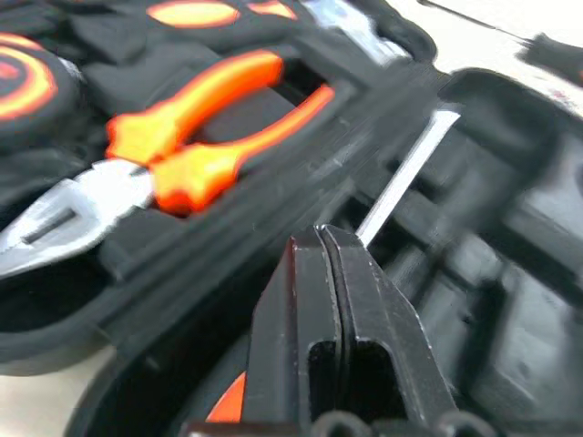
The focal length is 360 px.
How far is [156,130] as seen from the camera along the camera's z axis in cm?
12.6

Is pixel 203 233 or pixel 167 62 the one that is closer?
pixel 203 233

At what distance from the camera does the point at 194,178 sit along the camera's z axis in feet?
0.383

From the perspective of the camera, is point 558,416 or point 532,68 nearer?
point 558,416

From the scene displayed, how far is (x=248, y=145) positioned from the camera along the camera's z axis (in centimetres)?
13.2

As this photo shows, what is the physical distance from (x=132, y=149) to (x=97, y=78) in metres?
0.040

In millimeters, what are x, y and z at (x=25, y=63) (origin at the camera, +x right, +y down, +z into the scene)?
(-92, -55, 124)

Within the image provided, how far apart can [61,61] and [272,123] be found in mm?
81

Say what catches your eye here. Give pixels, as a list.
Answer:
- screwdriver shaft [404, 176]

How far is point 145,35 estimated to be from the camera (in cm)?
15.4

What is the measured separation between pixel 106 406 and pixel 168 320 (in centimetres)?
2.5

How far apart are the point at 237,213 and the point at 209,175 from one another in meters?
0.016

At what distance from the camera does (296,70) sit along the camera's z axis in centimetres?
17.0

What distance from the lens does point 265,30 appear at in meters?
0.172

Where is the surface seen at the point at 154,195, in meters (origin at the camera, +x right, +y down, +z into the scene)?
(-0.044, -0.008, 0.115)

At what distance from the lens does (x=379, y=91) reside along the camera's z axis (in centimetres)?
17.4

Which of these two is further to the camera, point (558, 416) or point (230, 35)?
point (230, 35)

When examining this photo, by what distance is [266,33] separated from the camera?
0.564 ft
